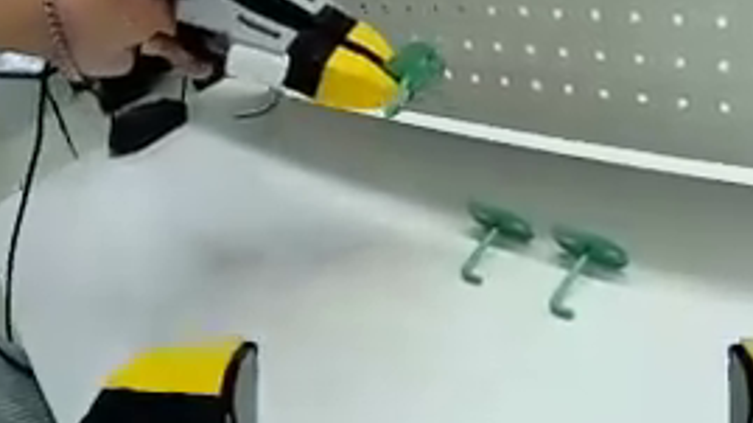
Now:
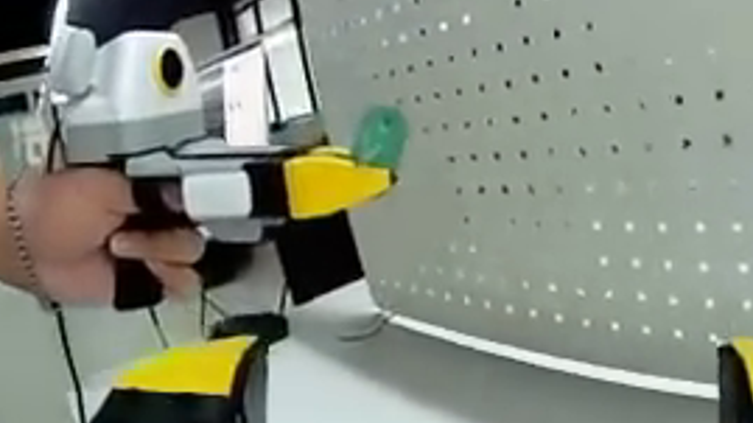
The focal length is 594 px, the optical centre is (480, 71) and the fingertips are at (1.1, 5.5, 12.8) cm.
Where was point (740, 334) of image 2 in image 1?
[633, 122]
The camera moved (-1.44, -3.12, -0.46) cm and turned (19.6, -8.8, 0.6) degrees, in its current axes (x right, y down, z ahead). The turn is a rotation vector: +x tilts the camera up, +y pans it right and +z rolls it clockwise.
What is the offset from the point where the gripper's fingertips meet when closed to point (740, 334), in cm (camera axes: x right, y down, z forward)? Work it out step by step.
In image 1: (633, 122)
Lens distortion: too large to triangulate
Depth by eye ≈ 31.6 cm
Right of the camera ≈ 16.0 cm
Down from the camera ≈ 16.3 cm
From the fingertips = (right, down, depth) − fingertips = (16.0, 16.3, 31.6) − (1.1, 5.5, 12.8) = (14.9, 10.8, 18.8) cm
Between the fingers? no
